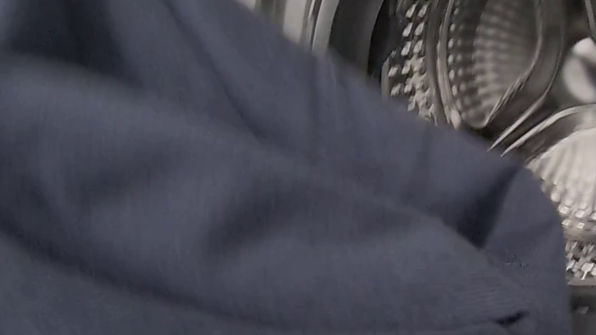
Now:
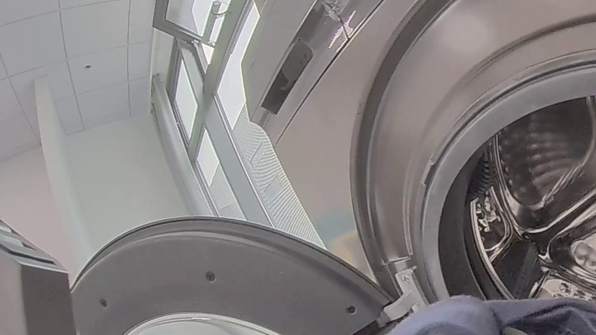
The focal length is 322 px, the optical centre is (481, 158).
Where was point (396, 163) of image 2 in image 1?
[290, 4]
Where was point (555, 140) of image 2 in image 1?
[500, 48]
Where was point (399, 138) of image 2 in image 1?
out of view
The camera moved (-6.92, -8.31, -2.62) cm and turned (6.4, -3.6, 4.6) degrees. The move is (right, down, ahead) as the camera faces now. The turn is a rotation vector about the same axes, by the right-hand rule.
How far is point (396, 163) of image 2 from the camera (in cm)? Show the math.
In image 1: (290, 4)
Lens distortion: too large to triangulate
Estimated depth: about 24.9 cm
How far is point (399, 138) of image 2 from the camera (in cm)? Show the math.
In image 1: out of view, so can't triangulate
Estimated depth: about 23.9 cm
